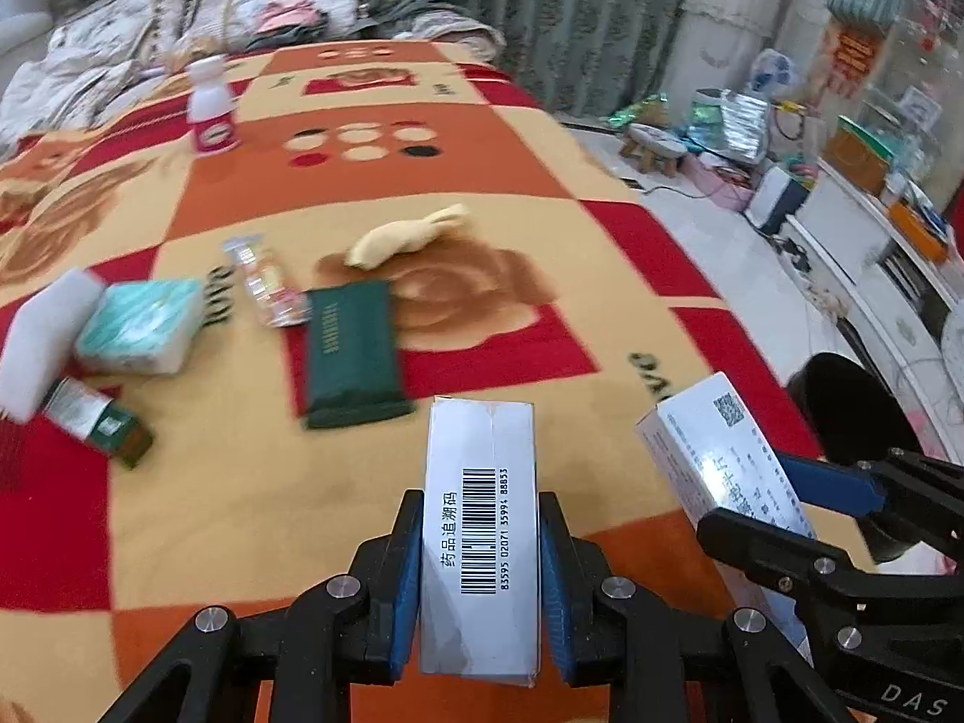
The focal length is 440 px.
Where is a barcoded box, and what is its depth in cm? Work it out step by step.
Location: (480, 526)
Edges: (422, 540), (540, 544)
Size in the image = √((540 − 422)² + (544 − 540)²) = 118 px
Physical size ≈ 2.7 cm
Distance from the camera = focal length × physical size ÷ size in the image = 440 × 2.7 ÷ 118 = 10.1 cm
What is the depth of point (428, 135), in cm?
38.3
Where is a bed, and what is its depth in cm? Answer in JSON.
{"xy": [629, 362], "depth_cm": 24.2}
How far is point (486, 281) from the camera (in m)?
0.262
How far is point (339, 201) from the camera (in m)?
0.294
